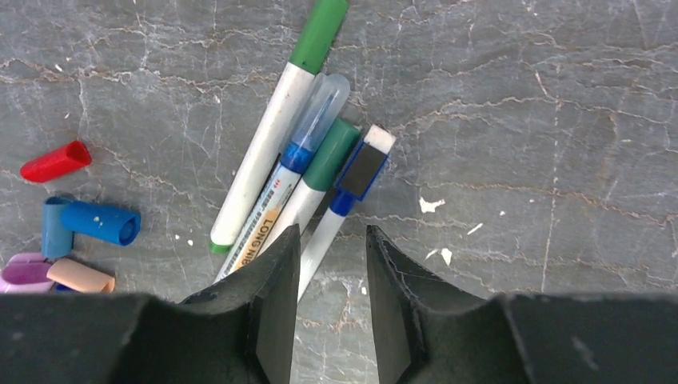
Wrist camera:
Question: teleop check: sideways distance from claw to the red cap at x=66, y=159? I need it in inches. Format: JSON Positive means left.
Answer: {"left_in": 4.9}

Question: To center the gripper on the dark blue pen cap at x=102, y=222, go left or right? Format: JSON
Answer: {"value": "left"}

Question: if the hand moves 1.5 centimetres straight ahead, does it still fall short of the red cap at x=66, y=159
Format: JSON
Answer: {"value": true}

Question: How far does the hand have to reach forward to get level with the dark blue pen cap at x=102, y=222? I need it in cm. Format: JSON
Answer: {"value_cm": 1.1}

